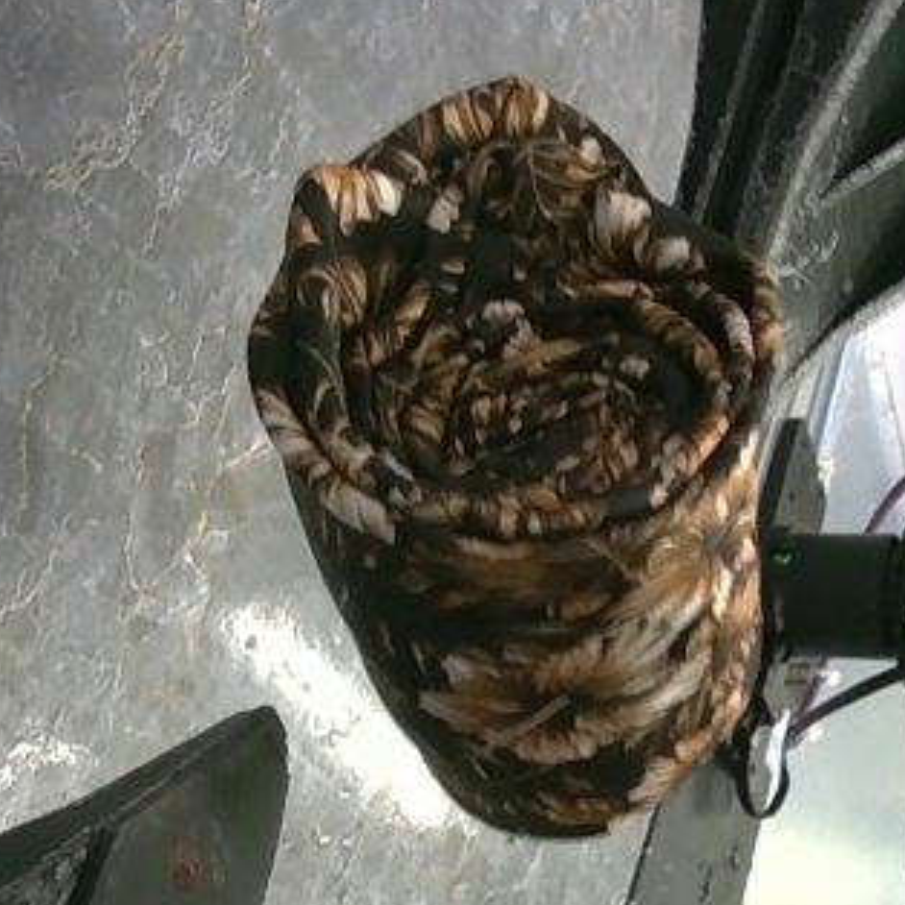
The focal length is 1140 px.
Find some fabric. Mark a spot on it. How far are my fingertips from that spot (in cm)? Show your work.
Where the fingertips would meet: pixel (603, 728), depth ≈ 14.9 cm
Fabric: pixel (514, 364), depth ≈ 13.6 cm
Ahead = object depth − fingertip depth = 13.6 − 14.9 = -1.3 cm
Right of the fingertips ≈ -1.1 cm
Down from the fingertips ≈ -4.5 cm
Straight-line distance = √(ahead² + right² + down²) = √((-1.3)² + (-1.1)² + (-4.5)²) = 4.8 cm
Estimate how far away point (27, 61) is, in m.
0.198
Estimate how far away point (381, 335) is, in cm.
13.5
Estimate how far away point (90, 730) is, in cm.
21.3
